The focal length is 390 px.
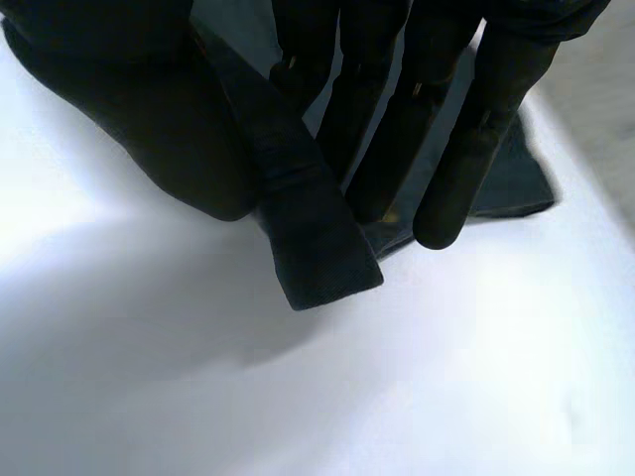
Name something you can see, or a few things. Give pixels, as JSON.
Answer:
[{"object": "garment", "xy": [317, 249]}]

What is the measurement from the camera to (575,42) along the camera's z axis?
52.8cm

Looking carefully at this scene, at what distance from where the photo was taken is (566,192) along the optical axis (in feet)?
1.49
